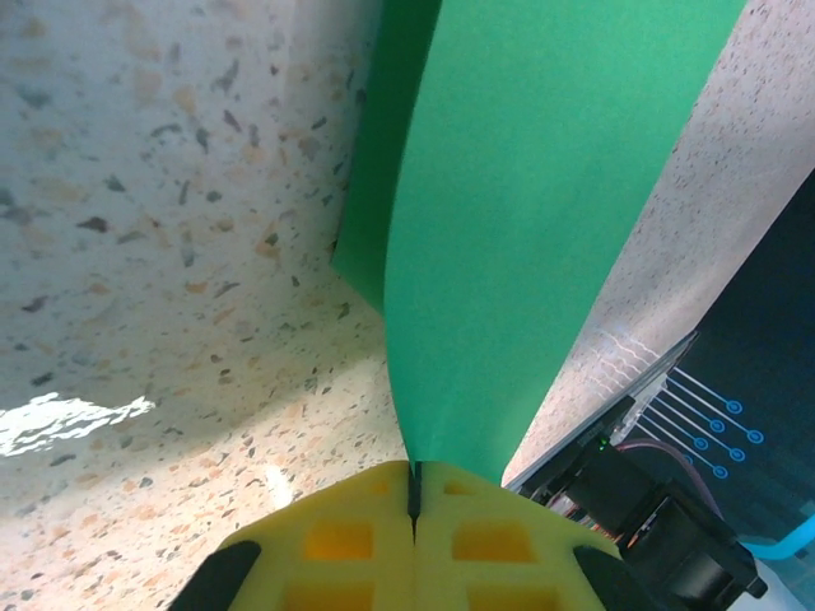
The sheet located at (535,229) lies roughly 6 centimeters from the fingertips.
